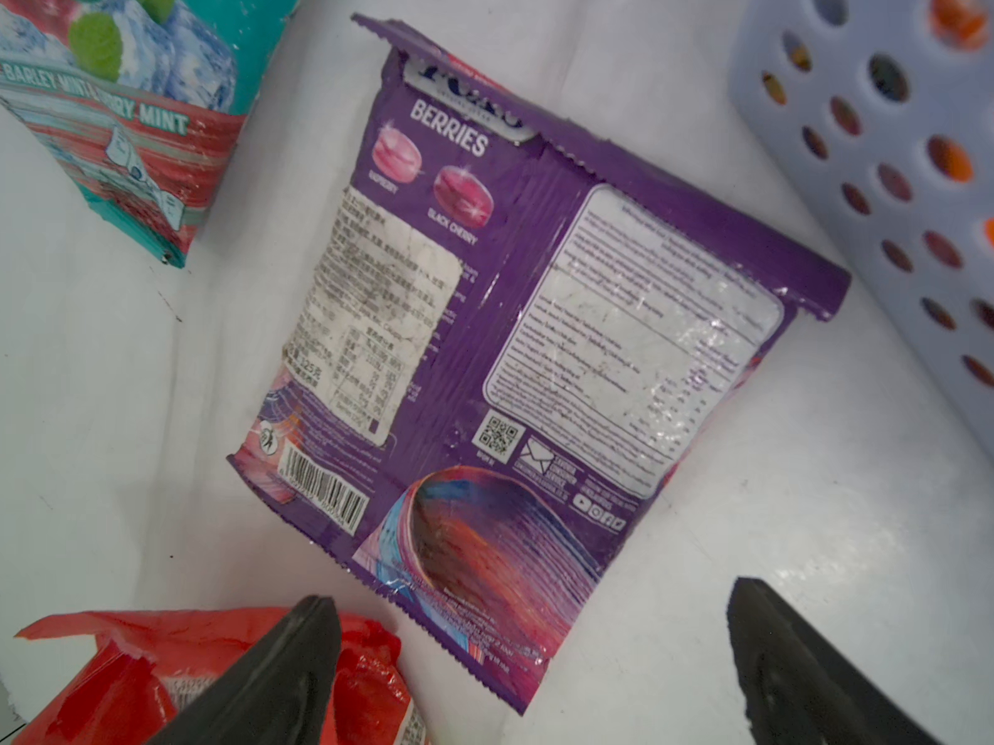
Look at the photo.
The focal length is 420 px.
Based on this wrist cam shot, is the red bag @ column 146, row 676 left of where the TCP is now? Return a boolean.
true

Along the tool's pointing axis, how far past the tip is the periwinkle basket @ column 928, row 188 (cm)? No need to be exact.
2

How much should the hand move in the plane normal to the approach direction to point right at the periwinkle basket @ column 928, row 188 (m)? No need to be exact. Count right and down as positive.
(0.07, -0.08)

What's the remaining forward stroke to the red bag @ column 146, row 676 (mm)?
20

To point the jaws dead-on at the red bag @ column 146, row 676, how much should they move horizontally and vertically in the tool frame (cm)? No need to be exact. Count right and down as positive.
(-12, 6)

